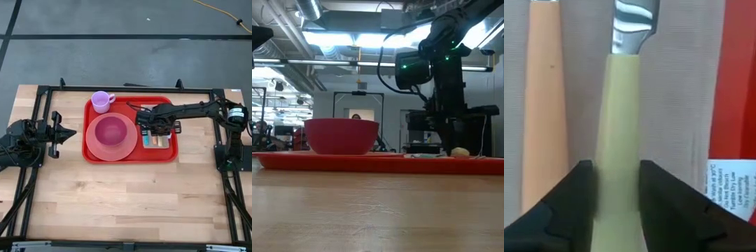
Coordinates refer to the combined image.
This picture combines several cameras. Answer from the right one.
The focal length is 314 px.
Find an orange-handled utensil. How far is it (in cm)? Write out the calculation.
Pixel: (545, 93)
Opposite edges: (526, 80), (563, 81)
Size in the image = sqrt((563 - 526)^2 + (81 - 80)^2) = 37 px
Actual size: about 1.3 cm
Distance from the camera = focal length * actual size / size in the image = 314 * 1.3 / 37 = 11.0 cm
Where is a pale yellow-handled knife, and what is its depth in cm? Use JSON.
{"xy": [618, 84], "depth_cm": 10.8}
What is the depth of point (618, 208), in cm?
10.5
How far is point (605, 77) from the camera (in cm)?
11.3
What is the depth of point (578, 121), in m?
0.119
